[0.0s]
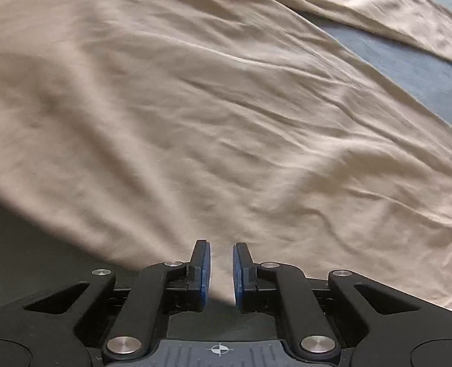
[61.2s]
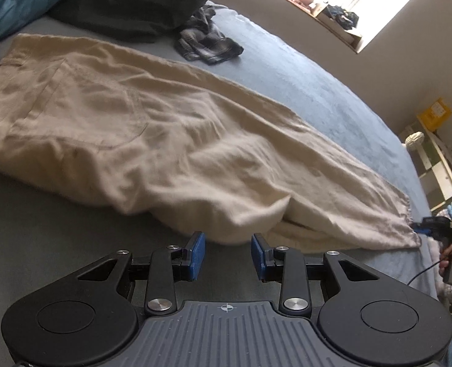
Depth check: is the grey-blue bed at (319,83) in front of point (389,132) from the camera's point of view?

Yes

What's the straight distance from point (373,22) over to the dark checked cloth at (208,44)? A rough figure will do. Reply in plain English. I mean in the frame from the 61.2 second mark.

About 1579 millimeters, straight-line.

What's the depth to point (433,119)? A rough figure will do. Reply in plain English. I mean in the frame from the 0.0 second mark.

Looks like 310 millimeters.

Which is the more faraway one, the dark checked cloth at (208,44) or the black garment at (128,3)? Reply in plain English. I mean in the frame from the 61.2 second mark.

The dark checked cloth, by depth.

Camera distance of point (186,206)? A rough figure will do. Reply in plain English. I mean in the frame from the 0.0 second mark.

207 millimeters, roughly.

